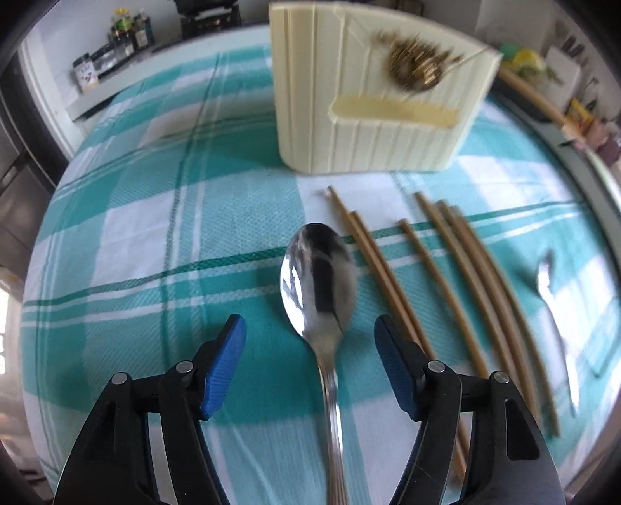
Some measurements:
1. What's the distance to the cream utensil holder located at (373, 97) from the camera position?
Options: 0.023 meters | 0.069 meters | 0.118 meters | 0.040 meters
0.118 meters
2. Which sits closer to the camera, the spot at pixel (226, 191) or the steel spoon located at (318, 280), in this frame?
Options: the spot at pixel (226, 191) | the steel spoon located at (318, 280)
the steel spoon located at (318, 280)
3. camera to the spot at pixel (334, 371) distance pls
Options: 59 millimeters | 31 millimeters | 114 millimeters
114 millimeters
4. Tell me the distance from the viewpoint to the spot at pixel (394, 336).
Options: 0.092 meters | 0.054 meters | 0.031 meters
0.092 meters
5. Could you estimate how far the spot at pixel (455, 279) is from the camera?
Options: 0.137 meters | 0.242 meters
0.137 meters
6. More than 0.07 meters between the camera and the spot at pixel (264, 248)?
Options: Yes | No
Yes
